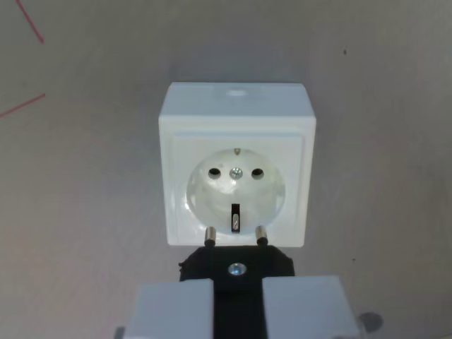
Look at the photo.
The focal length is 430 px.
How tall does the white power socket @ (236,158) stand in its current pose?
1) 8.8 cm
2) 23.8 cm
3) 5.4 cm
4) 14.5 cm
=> 3
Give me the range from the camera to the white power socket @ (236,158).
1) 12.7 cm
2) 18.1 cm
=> 2
